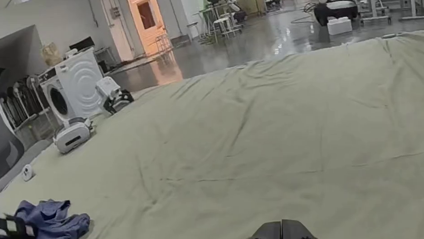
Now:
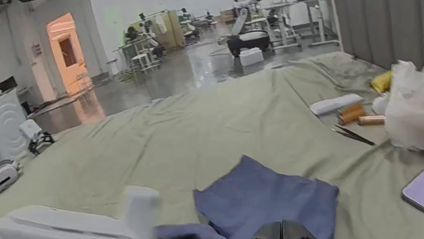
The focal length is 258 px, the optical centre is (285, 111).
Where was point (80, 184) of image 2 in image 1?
[165, 150]
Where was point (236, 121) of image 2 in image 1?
[359, 93]
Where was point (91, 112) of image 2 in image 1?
[169, 73]
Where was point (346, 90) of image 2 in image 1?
out of view
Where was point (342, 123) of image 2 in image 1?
out of view
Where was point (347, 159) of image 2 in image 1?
out of view
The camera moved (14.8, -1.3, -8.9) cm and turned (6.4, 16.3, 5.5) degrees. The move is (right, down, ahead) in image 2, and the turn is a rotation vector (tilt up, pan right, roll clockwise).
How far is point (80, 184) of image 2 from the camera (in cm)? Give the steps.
Same point in image 1: (165, 150)
Lens distortion: too large to triangulate
Estimated depth ≈ 58.3 cm
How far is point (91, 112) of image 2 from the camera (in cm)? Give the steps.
Same point in image 1: (169, 73)
Lens distortion: too large to triangulate
Estimated depth ≈ 356.7 cm
